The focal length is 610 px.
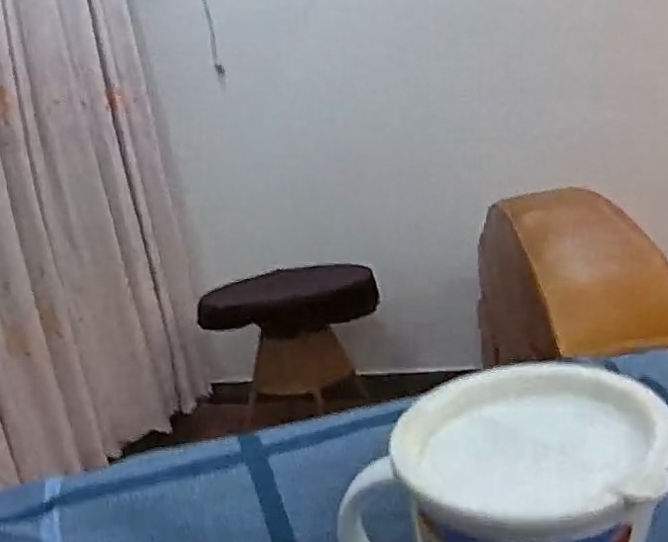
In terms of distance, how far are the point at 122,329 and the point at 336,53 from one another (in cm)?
134.9

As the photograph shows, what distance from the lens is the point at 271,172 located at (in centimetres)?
247.6

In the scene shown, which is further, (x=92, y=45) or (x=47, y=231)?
(x=92, y=45)

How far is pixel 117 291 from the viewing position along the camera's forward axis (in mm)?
2039

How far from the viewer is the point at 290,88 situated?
238.4 centimetres

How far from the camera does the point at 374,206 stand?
2417 millimetres

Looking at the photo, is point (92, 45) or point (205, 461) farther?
point (92, 45)

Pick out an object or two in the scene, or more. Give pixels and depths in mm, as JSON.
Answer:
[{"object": "white lidded mug", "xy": [527, 510], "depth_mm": 150}]

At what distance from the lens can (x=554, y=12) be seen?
208.4 cm

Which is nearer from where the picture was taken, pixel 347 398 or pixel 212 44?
pixel 347 398

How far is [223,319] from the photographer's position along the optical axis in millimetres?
1958

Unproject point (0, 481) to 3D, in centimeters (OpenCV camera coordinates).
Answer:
(-85.3, 52.5, 132.1)

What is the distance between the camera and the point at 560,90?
214.6 centimetres

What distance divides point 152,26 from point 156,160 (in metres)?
0.636

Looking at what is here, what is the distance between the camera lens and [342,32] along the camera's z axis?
228.9 cm

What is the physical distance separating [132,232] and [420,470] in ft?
6.952

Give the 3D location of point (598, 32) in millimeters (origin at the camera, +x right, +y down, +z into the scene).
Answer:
(1039, -947, 2061)

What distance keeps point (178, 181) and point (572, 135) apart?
1624mm
